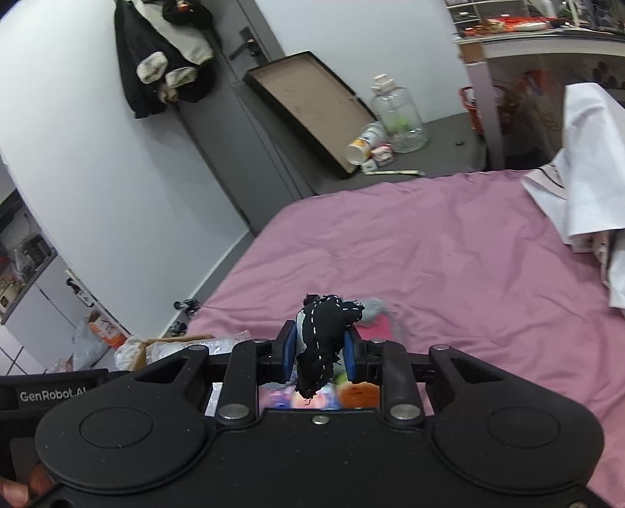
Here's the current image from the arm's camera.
Prompt: Estimate, in the real 3D scene, the distance from point (226,240) to point (506,108). Reply in plain English.
Response: Roughly 151.3 centimeters.

Prompt: Could you estimate how far point (490,451) is from the camera? Reply in plain English.
Response: Looks like 3.9 centimeters.

Prompt: Is point (226,240) nearer the camera than point (366,423) is? Yes or no?
Response: No.

Prompt: How much distance separates the camera from point (506,108)? Reply in plain English.
Response: I'd say 51.3 centimeters.

Prompt: Depth-wise, point (463,253) or point (98,244): which comes first? Reply in plain English.
Response: Point (463,253) is in front.

Prompt: Please report the distance between the lens and point (206,91). Reply in plain English.
Response: Estimated at 109.3 centimeters.

